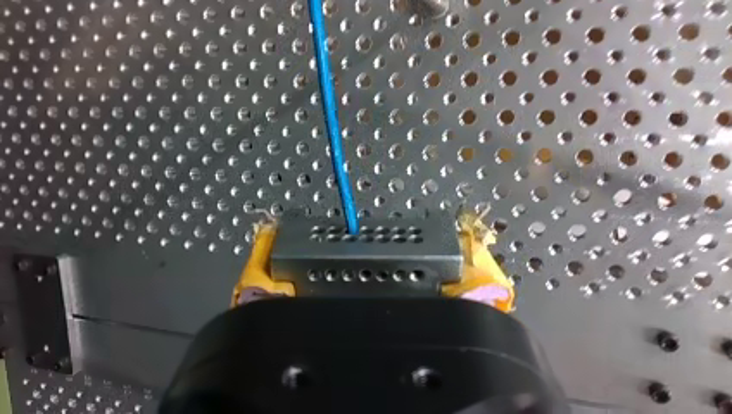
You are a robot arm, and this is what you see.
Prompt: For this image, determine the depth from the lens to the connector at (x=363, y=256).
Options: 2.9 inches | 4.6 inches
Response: 4.6 inches

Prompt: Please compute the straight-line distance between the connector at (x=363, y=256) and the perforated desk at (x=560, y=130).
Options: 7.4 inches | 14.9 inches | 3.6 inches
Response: 7.4 inches

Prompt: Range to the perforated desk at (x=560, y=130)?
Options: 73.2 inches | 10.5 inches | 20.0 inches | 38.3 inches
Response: 10.5 inches

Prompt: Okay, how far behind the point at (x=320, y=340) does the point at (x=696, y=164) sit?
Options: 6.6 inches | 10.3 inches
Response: 6.6 inches

